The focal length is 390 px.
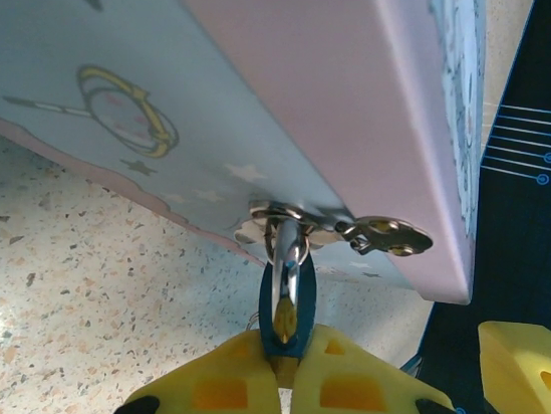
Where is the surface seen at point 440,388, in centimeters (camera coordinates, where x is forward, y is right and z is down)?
(70.0, 30.0, 33.0)

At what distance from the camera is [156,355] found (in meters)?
0.171

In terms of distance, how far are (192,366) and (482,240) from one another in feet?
2.372

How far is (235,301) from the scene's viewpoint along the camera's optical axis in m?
0.207

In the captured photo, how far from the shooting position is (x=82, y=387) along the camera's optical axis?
0.477ft

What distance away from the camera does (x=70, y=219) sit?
0.124 meters

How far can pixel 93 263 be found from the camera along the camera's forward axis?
0.442 ft

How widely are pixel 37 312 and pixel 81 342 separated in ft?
0.075

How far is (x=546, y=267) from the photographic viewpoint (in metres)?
0.628

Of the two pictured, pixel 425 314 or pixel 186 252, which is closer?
pixel 186 252

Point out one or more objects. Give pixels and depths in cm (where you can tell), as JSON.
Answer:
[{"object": "padlock", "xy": [285, 312], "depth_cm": 7.4}, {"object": "cartoon-printed tin", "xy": [360, 89]}]

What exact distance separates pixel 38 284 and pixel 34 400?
0.043m

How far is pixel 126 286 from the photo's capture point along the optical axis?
0.487ft

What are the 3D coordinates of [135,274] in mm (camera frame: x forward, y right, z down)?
(150, -54, 26)

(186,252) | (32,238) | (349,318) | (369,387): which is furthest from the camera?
(349,318)

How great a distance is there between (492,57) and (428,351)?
1.676ft

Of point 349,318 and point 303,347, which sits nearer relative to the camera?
point 303,347

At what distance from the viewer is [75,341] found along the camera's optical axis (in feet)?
0.452
